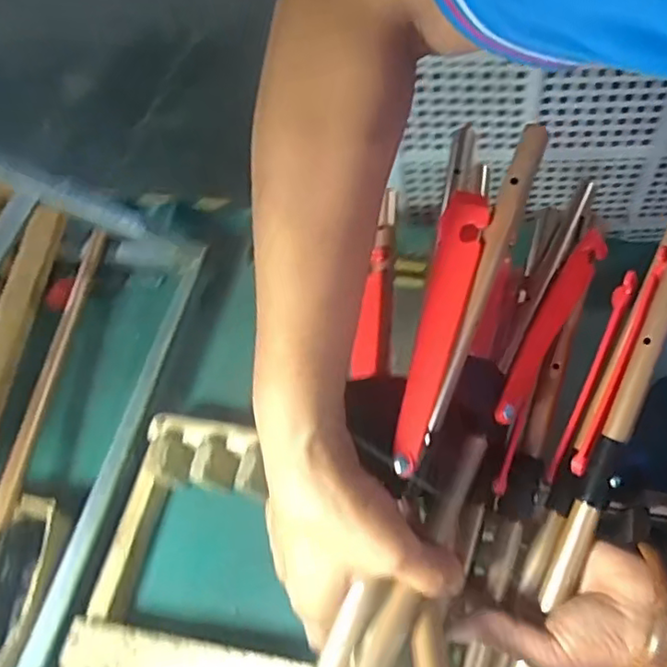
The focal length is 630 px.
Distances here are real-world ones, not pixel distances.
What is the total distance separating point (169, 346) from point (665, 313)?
462mm

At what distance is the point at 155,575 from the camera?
0.580m

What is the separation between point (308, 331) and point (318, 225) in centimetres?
4.9

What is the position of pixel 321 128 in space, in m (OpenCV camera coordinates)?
(-0.004, -0.088, 0.270)

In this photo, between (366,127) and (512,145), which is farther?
(512,145)

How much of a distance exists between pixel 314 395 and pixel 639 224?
712mm

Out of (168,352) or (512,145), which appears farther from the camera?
(512,145)

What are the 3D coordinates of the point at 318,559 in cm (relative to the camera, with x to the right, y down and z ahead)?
(-0.5, 11.0, 31.6)

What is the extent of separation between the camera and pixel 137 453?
1.976ft

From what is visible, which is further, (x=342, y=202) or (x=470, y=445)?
(x=470, y=445)

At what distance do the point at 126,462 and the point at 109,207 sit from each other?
259 millimetres

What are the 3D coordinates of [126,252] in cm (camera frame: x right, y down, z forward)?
(-21.8, -9.1, 73.3)

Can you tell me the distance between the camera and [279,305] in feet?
0.964

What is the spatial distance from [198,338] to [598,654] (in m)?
0.515

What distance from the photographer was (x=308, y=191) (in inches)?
10.95

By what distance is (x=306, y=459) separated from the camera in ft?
0.982

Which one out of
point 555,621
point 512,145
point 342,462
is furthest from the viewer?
point 512,145

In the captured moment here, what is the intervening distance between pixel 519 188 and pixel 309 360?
0.149 metres

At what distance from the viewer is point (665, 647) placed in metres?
0.309

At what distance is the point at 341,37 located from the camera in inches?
10.16

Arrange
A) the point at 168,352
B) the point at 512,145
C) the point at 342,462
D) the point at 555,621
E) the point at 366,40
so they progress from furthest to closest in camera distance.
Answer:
the point at 512,145, the point at 168,352, the point at 555,621, the point at 342,462, the point at 366,40

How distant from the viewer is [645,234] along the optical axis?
84.3 cm

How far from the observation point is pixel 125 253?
2.409 feet
